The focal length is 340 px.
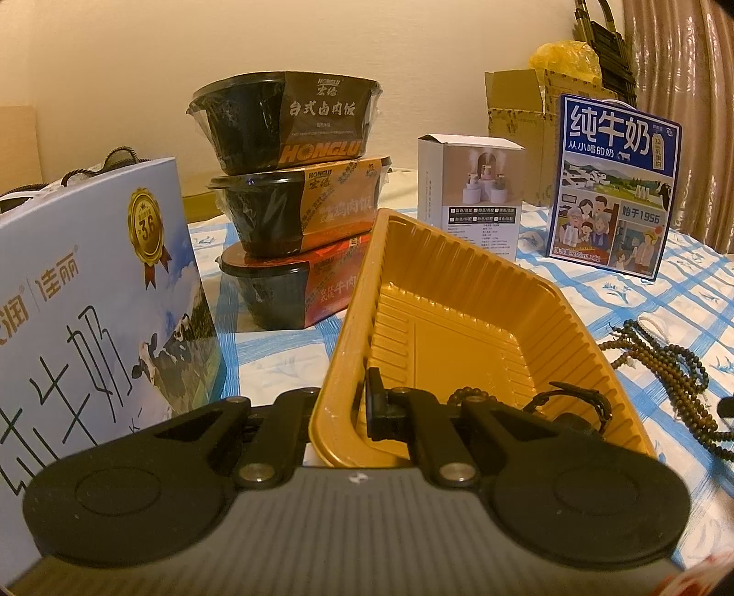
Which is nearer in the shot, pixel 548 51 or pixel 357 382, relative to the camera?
pixel 357 382

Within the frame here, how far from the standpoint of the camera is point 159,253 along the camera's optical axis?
190mm

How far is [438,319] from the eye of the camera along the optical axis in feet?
1.040

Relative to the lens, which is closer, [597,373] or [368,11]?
[597,373]

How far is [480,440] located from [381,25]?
133.2cm

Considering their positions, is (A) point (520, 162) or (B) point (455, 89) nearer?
(A) point (520, 162)

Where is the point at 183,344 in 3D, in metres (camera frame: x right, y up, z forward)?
(-0.120, -0.037, 0.214)

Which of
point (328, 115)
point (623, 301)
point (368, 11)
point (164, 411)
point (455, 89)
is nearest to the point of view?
point (164, 411)

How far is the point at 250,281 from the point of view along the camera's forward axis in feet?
1.069

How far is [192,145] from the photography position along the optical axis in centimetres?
99.3

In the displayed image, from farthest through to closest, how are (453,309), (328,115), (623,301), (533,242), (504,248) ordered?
1. (533,242)
2. (504,248)
3. (623,301)
4. (453,309)
5. (328,115)

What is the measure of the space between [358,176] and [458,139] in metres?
0.206

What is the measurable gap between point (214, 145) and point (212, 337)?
180 millimetres

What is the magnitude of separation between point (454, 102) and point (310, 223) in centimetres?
116.0

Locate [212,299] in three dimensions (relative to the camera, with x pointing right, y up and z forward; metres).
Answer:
(-0.190, -0.011, 0.422)

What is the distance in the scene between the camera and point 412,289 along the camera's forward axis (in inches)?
13.22

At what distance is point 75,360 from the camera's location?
0.098m

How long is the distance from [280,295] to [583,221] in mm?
483

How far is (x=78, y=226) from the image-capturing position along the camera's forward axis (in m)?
0.107

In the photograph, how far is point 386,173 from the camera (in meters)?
0.369

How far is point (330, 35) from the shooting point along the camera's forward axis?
0.940 meters

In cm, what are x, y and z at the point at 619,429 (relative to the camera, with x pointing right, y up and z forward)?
(17.4, -9.2, 16.3)

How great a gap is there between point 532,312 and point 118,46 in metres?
1.386
